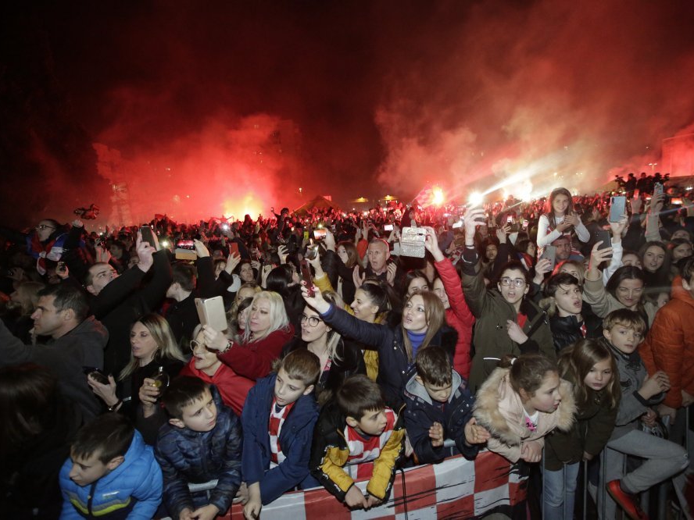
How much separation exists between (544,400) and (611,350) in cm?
116

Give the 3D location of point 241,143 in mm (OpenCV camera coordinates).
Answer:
(-10993, -12257, 41559)

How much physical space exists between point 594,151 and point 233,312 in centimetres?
5623

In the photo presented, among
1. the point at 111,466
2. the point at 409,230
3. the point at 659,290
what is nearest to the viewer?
the point at 111,466

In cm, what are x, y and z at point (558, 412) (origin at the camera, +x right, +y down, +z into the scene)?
(152, 110, 277)

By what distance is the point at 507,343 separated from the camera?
361 centimetres

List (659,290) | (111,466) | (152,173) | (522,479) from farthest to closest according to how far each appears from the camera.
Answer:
(152,173), (659,290), (522,479), (111,466)

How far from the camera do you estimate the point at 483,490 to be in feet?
9.39

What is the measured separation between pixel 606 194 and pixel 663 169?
40241 mm

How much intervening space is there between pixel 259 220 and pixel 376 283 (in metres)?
12.6

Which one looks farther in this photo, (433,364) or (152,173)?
(152,173)

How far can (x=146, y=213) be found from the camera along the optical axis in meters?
43.7

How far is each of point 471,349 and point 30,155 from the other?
111ft

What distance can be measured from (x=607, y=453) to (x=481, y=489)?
48.5 inches

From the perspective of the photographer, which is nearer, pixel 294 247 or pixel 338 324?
pixel 338 324

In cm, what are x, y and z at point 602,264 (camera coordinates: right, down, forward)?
(342, 6, 514)

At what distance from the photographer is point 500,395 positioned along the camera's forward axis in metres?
2.76

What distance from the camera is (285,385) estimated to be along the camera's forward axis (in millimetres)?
2766

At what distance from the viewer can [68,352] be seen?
3265 mm

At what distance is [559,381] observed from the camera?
2.78 m

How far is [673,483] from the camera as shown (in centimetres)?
317

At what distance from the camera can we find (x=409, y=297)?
12.2 ft

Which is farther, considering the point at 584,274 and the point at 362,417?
the point at 584,274
